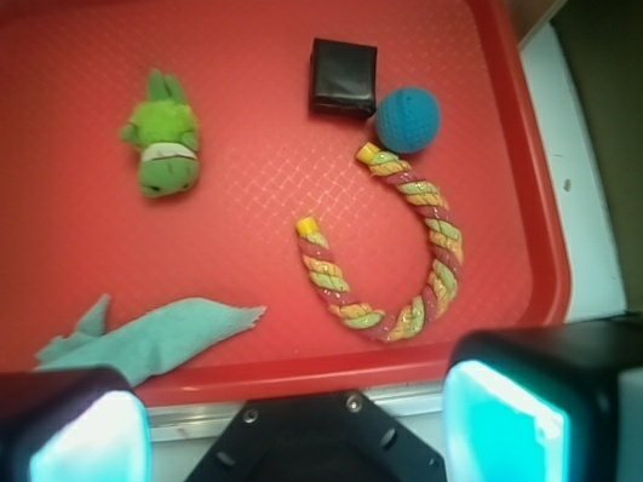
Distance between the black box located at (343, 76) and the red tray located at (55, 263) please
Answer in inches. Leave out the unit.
8.8
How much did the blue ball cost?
I can't tell the ball's price from a photo.
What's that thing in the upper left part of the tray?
A small green plush toy.
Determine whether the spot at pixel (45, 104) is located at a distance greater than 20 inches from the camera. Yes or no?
No
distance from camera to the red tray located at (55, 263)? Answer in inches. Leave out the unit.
9.6
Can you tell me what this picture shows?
A red tray seen from above, holding a green plush toy, a black box, a blue ball, a twisted multicoloured rope-like object and a teal cloth, with dark gripper parts at the bottom edge.
